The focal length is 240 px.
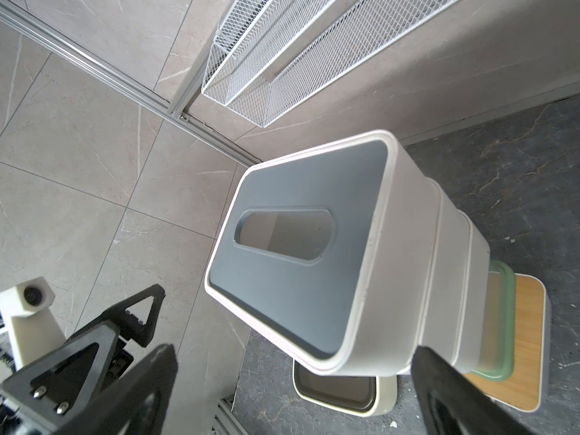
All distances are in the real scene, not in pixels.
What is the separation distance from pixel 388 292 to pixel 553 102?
1.621 feet

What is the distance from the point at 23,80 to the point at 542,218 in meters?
1.020

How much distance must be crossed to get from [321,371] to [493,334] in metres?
0.266

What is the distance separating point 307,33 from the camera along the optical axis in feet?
1.381

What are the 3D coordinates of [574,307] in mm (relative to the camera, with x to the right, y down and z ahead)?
(354, 105, 293)

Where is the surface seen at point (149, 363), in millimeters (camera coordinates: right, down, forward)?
(-45, 43, 79)

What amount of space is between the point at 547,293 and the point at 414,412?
25.4cm

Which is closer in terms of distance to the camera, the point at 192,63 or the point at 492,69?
the point at 492,69

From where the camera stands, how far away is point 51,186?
1.886 ft

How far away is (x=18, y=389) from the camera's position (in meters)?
0.189

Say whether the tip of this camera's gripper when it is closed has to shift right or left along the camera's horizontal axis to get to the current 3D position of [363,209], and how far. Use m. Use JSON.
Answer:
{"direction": "right", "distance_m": 0.036}

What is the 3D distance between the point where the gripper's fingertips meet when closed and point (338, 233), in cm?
6.4

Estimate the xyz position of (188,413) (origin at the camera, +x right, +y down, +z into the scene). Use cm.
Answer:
(-29.3, 53.0, 71.4)

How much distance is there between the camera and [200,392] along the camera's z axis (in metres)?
0.738

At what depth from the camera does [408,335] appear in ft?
0.436

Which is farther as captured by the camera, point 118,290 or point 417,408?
point 118,290

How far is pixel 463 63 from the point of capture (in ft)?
1.284

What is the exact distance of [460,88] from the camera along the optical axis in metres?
0.430

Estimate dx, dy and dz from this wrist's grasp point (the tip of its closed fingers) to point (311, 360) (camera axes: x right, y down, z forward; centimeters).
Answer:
(0.7, 1.3, 2.2)

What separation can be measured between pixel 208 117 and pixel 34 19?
0.389 m

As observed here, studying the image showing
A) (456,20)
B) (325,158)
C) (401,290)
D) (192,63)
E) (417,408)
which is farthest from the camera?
(192,63)

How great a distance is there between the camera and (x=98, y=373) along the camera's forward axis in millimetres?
204

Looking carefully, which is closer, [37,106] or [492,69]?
[492,69]

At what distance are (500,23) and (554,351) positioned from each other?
410 millimetres

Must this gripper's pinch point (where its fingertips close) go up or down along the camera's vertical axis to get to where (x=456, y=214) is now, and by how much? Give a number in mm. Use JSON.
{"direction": "up", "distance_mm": 53}

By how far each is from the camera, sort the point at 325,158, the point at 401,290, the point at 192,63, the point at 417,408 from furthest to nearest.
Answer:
1. the point at 192,63
2. the point at 417,408
3. the point at 325,158
4. the point at 401,290

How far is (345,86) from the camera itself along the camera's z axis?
0.496 m
